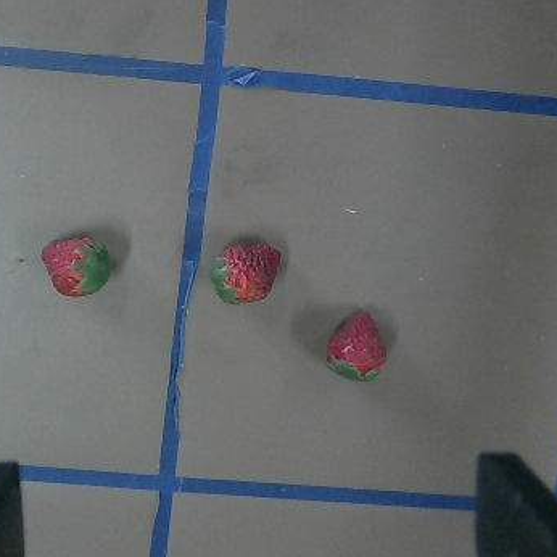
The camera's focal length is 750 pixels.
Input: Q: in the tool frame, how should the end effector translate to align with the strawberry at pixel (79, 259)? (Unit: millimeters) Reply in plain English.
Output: Lining up the fingers on the strawberry at pixel (79, 259) means moving them 69mm left and 8mm up.
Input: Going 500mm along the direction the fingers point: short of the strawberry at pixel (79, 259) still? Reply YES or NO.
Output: NO
